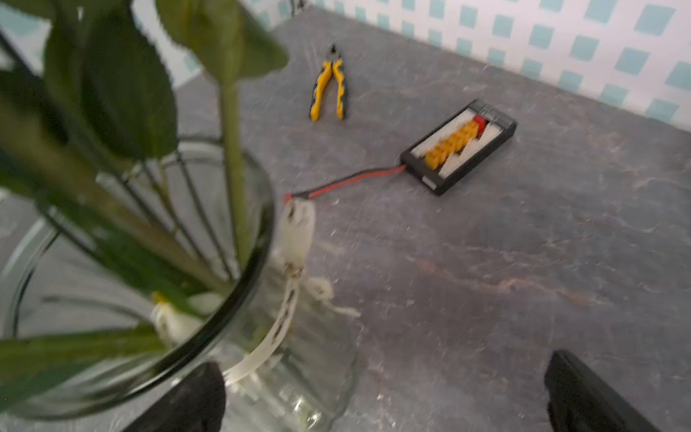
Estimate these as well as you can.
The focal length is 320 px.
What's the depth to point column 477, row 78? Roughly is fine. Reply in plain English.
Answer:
By my estimate, point column 477, row 78 is 48 cm from the camera.
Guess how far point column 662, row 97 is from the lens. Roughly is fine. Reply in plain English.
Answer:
The camera depth at point column 662, row 97 is 39 cm.
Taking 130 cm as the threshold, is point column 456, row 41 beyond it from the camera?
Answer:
no
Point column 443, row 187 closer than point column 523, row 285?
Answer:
no
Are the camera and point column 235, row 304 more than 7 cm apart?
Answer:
yes
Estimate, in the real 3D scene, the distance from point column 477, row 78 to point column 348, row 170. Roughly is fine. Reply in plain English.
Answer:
A straight line from point column 477, row 78 to point column 348, row 170 would be 25 cm long.
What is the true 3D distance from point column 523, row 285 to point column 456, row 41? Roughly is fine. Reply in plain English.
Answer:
Measured in 3D, the distance from point column 523, row 285 to point column 456, row 41 is 43 cm.
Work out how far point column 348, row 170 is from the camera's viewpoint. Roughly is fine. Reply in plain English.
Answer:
Measured from the camera, point column 348, row 170 is 42 cm away.
